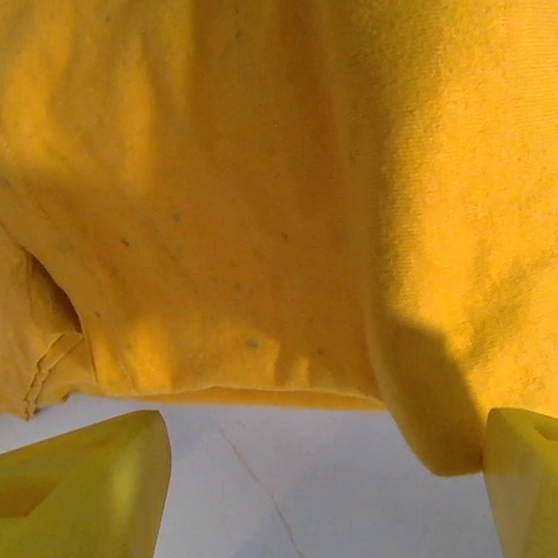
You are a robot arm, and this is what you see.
whats the distance to the orange cloth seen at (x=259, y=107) from the gripper fingers
[inches] Just the number.

3.1

